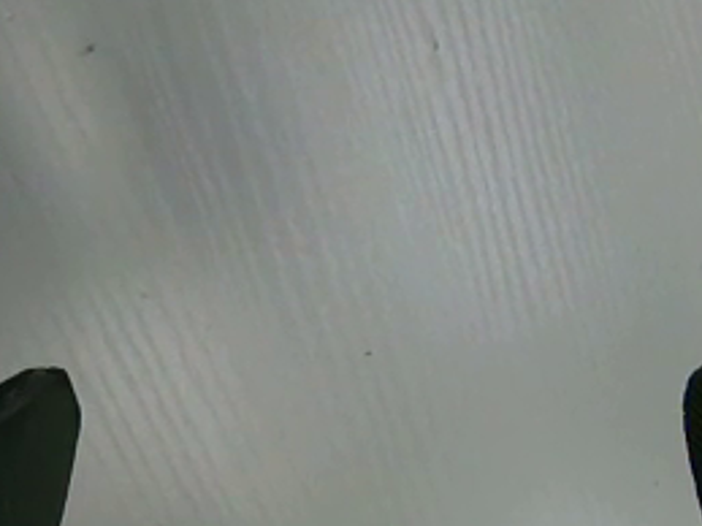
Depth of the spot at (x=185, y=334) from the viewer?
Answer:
26.1 centimetres
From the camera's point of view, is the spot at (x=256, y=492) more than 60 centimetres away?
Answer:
no
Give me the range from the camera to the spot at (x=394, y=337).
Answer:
28.2 centimetres
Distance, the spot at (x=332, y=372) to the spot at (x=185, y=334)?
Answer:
4.1 centimetres
